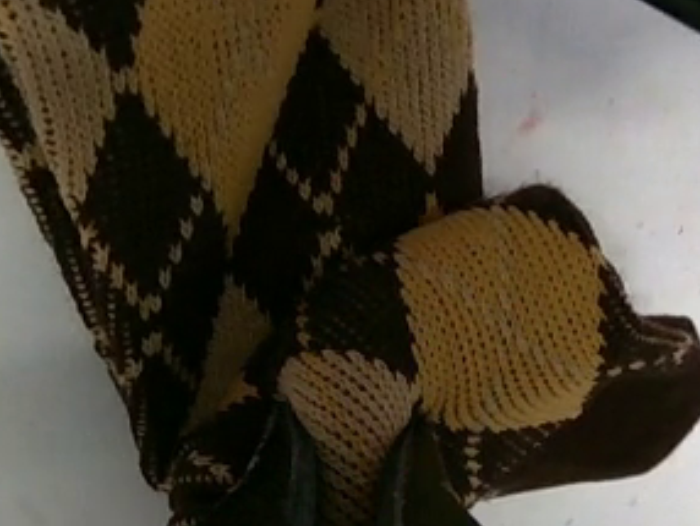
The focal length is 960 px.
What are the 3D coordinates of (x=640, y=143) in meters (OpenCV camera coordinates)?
(0.060, -0.025, 0.198)

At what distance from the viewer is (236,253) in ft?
0.49

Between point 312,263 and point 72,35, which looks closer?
point 72,35

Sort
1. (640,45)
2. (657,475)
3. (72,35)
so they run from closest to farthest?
(72,35) < (640,45) < (657,475)

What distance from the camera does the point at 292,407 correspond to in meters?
0.12

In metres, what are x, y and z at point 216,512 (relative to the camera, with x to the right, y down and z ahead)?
(-0.014, 0.026, 0.099)

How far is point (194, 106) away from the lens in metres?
0.14

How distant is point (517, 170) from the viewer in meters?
0.18

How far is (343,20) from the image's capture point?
5.91 inches

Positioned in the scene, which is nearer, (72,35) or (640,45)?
(72,35)

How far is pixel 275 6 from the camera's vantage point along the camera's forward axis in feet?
0.46

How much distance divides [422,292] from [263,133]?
0.115ft

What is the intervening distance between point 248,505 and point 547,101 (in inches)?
4.38

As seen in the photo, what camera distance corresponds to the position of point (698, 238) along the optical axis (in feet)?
0.70

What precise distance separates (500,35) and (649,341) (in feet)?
0.21

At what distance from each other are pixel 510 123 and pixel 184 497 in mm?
94

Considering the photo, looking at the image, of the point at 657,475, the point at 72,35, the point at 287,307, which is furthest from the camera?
the point at 657,475

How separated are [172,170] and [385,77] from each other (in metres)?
0.04

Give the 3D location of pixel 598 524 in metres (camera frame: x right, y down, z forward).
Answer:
(0.059, 0.062, 0.222)

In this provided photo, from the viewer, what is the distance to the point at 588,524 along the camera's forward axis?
0.22m

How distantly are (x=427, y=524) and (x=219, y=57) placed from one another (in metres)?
0.07

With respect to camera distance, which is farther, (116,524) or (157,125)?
(116,524)

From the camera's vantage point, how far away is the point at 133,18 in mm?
130
